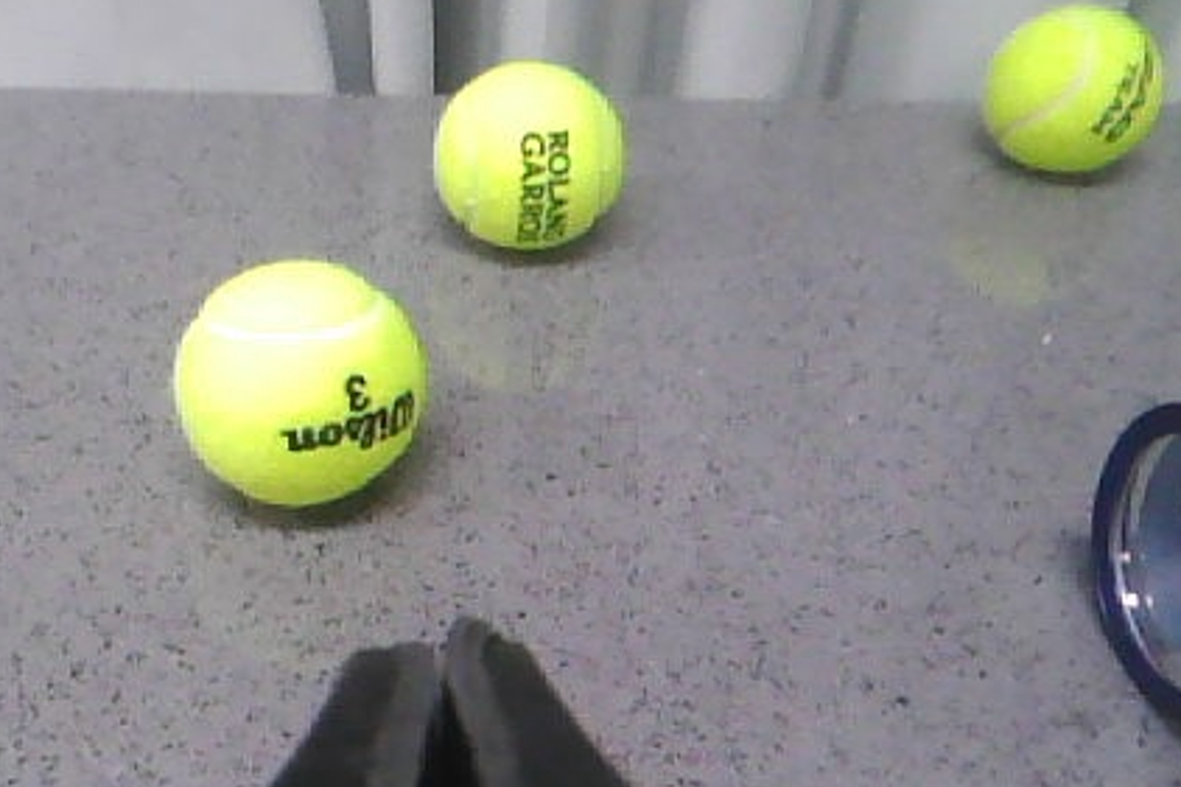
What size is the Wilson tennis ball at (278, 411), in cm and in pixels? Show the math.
True size ~ 6.6 cm
Endpoints: (227, 483), (370, 283)
Size in pixels = sqrt((370 - 227)**2 + (483 - 283)**2) = 246 px
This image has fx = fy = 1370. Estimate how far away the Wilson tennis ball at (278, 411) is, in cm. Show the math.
Depth = focal length * true size / size in pixels = 1370 * 6.6 / 246 = 36.8 cm
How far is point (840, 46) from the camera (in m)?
0.629
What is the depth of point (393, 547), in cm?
37.8
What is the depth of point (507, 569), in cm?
37.2
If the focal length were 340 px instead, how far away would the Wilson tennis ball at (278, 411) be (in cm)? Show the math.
Depth = focal length * true size / size in pixels = 340 * 6.6 / 246 = 9.1 cm
